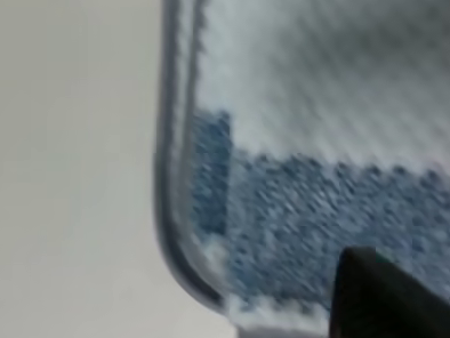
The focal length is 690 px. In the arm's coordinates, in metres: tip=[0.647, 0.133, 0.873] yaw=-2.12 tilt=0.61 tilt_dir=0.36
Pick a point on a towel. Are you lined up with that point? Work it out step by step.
Towel: at (331, 19)
Where the gripper would land if it went straight down: (284, 229)
Gap right in the picture ≈ 0.013 m
Gap up in the picture ≈ 0.059 m
Picture right, in the arm's axes = (cos(yaw), sin(yaw)) = (cos(-2.12), sin(-2.12)) = (-0.522, -0.853)
Picture up, in the arm's axes = (-sin(yaw), cos(yaw)) = (0.853, -0.522)
Move = gap right · picture right + gap up · picture up = 0.013 · (-0.522, -0.853) + 0.059 · (0.853, -0.522) = (0.044, -0.042) m
Goal = tip + move = (0.647, 0.133) + (0.044, -0.042) = (0.691, 0.091) m
Distance to move = √(0.044² + (-0.042)²) = 0.061 m
Lined up (within 0.02 m)? 0.061 ≥ 0.02, so no
